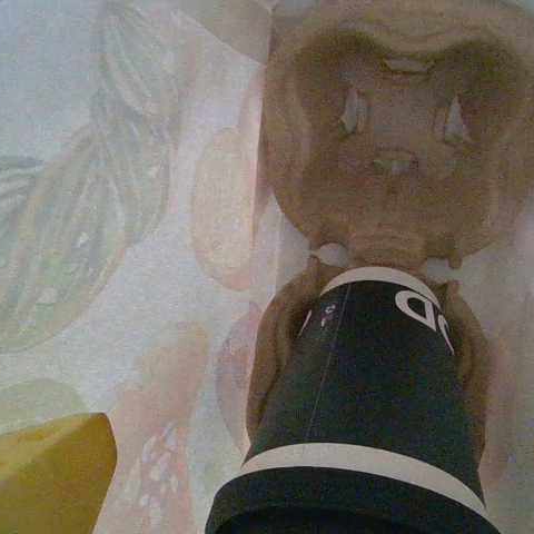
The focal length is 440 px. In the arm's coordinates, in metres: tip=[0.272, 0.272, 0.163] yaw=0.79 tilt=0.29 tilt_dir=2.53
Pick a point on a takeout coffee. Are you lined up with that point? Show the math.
Takeout coffee: at (359, 402)
Where the gripper would land: (332, 361)
Error right in the picture ≈ 0.008 m
Error up in the picture ≈ -0.007 m
Picture right, in the arm's axes = (cos(yaw), sin(yaw)) = (cos(0.79), sin(0.79)) = (0.704, 0.710)
Picture up, in the arm's axes = (-sin(yaw), cos(yaw)) = (-0.710, 0.704)
Move = error right × picture right + error up × picture up = 0.008 × (0.704, 0.710) + (-0.007) × (-0.710, 0.704) = (0.011, 0.001) m
Goal = tip + move = (0.272, 0.272) + (0.011, 0.001) = (0.283, 0.273) m
Length of the move = √(0.011² + 0.001²) = 0.011 m
Lined up (within 0.02 m)? 0.011 < 0.02, so yes
